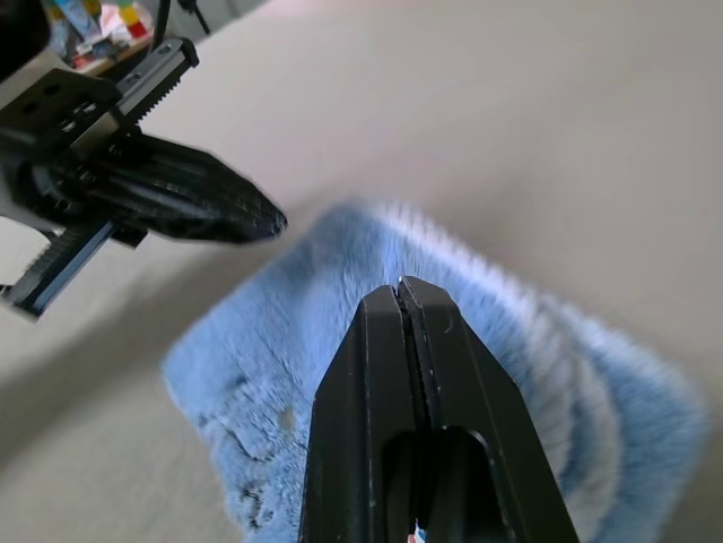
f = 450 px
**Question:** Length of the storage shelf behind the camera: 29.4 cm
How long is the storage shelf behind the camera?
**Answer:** The storage shelf behind the camera is 29.4 cm long.

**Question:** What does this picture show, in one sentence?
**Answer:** Two black robot grippers are positioned around a blue and white cloth lying on a pale surface.

**Question:** I need to know which is nearer the camera, the spot at [220, 190] or the spot at [493, 372].
**Answer:** spot at [493, 372]

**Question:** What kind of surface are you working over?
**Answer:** A plain, pale greyish surface

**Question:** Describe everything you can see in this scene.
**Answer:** A fluffy light blue cloth with white bands lies on a plain pale surface. A closed black gripper points at it from the bottom of the view, and another black gripper reaches in from the left. A few blurry, colourful items are visible in the top left corner.

**Question:** Is the towel located at [271, 372] less than 7cm out from the lens?
**Answer:** no

